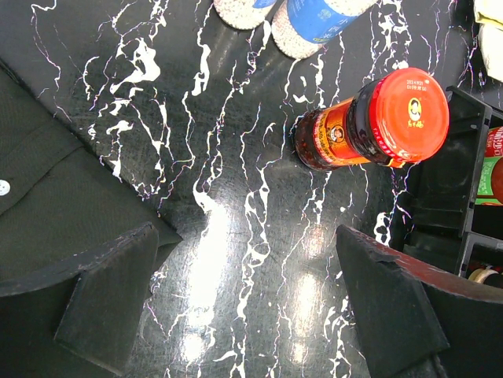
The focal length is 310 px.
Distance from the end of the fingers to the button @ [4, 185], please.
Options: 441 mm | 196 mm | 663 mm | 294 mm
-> 196 mm
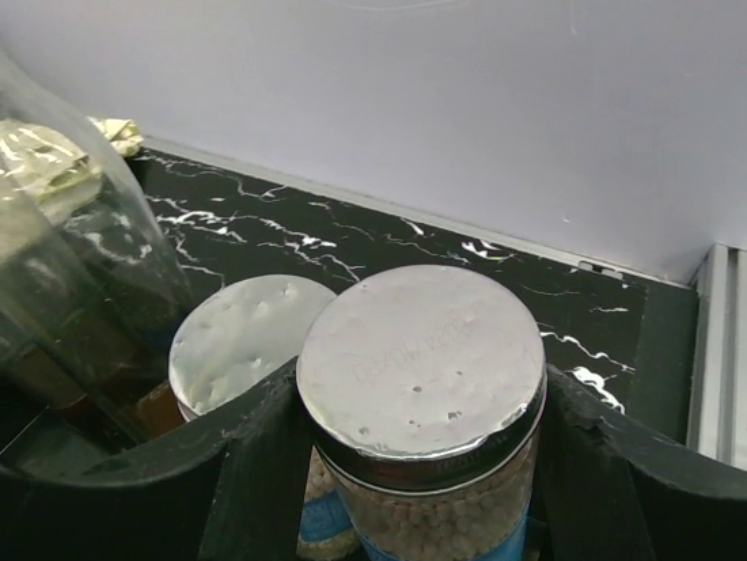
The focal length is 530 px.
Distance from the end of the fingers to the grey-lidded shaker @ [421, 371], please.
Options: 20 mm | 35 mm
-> 35 mm
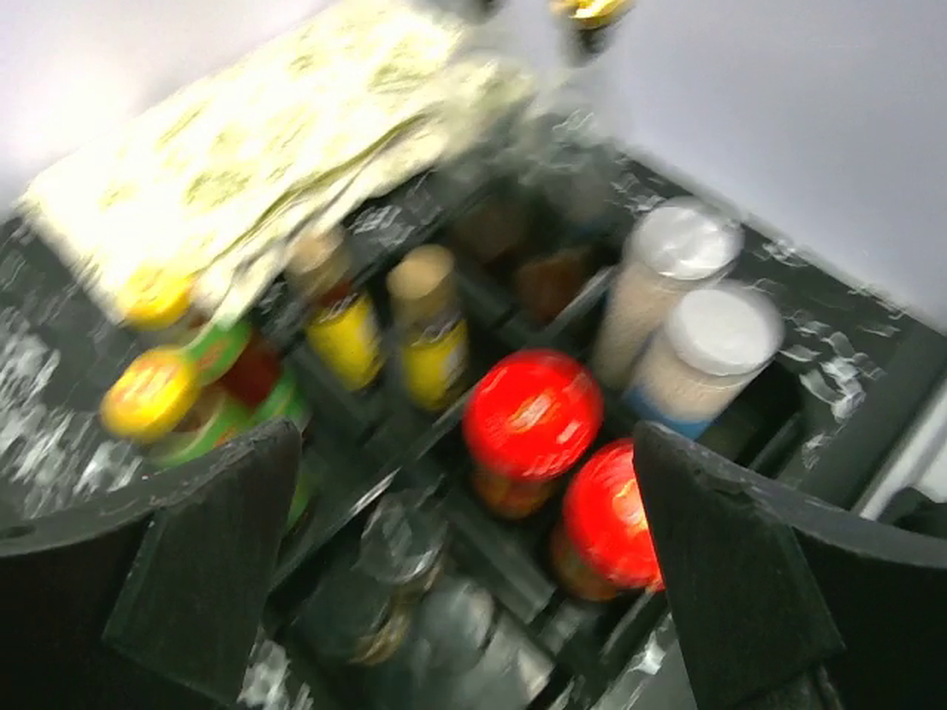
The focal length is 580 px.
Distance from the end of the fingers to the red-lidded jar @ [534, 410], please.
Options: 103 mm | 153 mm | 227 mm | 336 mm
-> 153 mm
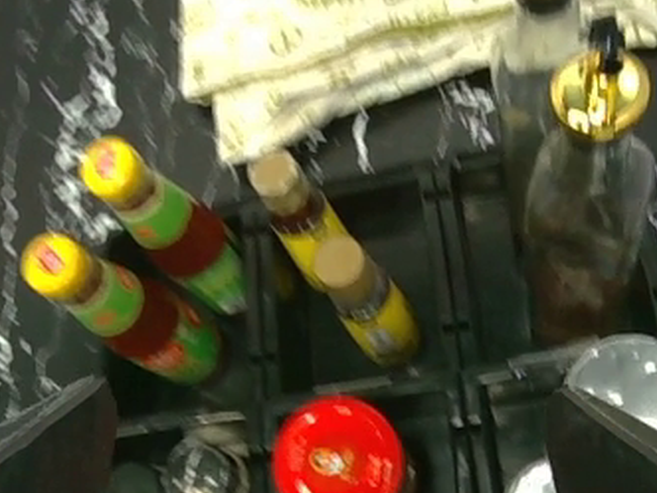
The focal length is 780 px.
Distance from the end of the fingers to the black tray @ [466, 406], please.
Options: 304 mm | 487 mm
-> 304 mm
